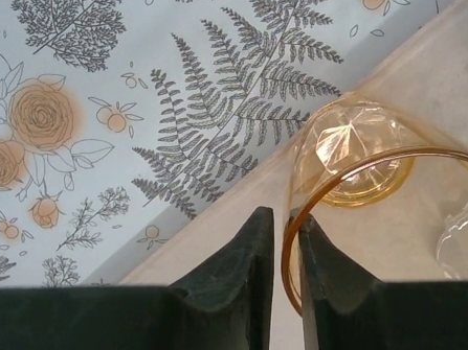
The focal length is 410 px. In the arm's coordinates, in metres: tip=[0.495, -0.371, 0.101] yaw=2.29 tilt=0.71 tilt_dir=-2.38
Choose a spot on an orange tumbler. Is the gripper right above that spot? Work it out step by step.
Orange tumbler: at (353, 161)
Going straight down, the gripper lands at: (290, 180)
Error right in the picture ~ 0.033 m
Error up in the picture ~ 0.011 m
Picture right, in the arm's axes = (cos(yaw), sin(yaw)) = (cos(2.29), sin(2.29)) = (-0.659, 0.752)
Picture up, in the arm's axes = (-sin(yaw), cos(yaw)) = (-0.752, -0.659)
Move = error right * picture right + error up * picture up = 0.033 * (-0.659, 0.752) + 0.011 * (-0.752, -0.659) = (-0.030, 0.018) m
New position = tip + move = (0.495, -0.371) + (-0.030, 0.018) = (0.465, -0.353) m
Length of the move = sqrt((-0.030)**2 + 0.018**2) = 0.035 m
Lined up (within 0.02 m)? 0.035 >= 0.02, so no
